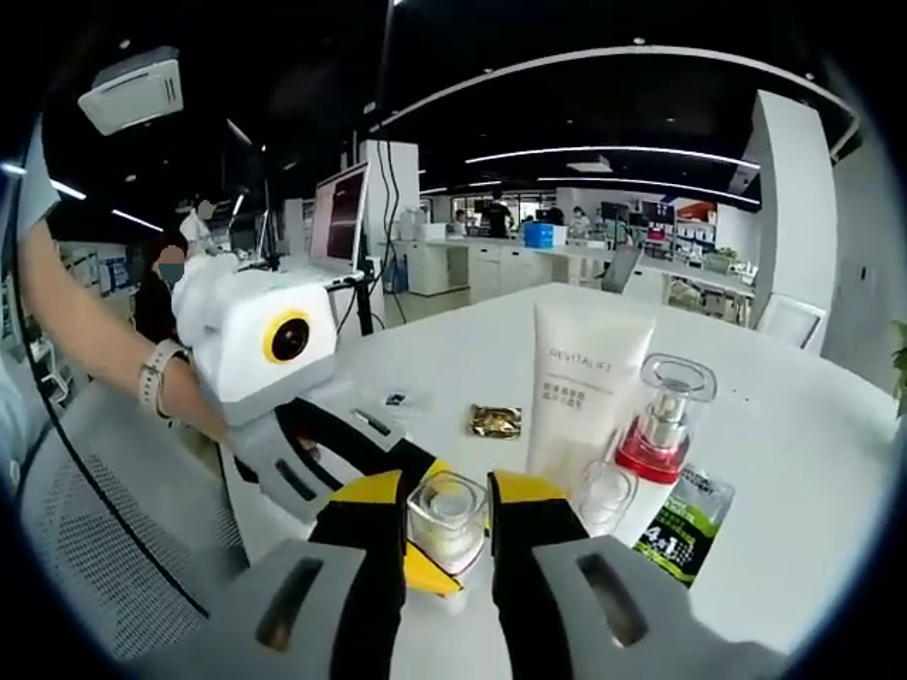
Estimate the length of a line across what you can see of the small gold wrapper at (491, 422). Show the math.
Actual size ≈ 6.2 cm
Opposite edges: (468, 420), (520, 425)
Size in pixels = √((520 - 468)² + (425 - 420)²) = 52 px
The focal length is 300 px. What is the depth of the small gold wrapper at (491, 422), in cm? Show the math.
Depth = focal length × actual size / size in pixels = 300 × 6.2 / 52 = 35.8 cm
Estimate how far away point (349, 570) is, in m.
0.047
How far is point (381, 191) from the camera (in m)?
3.741
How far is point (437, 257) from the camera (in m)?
3.692
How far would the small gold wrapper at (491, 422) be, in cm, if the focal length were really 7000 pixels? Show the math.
Depth = focal length × actual size / size in pixels = 7000 × 6.2 / 52 = 834.6 cm
